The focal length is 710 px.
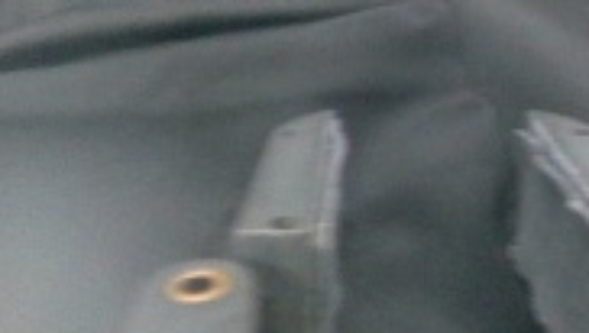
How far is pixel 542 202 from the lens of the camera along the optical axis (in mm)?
86

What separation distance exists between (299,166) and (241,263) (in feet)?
0.060

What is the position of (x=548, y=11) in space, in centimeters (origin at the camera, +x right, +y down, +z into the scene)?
(4.8, -2.9, 12.8)

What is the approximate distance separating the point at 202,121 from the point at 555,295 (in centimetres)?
6.6

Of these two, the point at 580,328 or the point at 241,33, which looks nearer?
the point at 580,328

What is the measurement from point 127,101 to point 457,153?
0.056 metres

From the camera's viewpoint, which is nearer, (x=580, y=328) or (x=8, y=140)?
(x=580, y=328)

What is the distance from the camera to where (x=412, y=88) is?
0.404 ft

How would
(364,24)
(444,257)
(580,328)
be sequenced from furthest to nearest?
(364,24) > (444,257) > (580,328)

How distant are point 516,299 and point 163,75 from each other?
69 mm

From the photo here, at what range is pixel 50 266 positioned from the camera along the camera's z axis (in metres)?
0.109

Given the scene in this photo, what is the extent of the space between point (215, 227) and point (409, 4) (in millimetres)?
54

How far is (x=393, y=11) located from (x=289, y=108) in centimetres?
2.7

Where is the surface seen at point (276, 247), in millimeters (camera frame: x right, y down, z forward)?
(-2, 8, 72)

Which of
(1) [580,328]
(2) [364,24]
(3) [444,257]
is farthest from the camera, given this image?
(2) [364,24]

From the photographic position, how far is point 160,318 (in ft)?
0.217

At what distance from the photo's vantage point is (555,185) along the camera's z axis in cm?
8.2

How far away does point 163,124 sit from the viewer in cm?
12.2

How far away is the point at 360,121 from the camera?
12.0 cm

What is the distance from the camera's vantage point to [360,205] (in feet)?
0.354

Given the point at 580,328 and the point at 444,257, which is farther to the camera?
the point at 444,257

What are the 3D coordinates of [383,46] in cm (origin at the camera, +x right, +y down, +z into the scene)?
(1.6, -2.2, 12.5)

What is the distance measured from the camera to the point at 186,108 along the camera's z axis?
123 mm
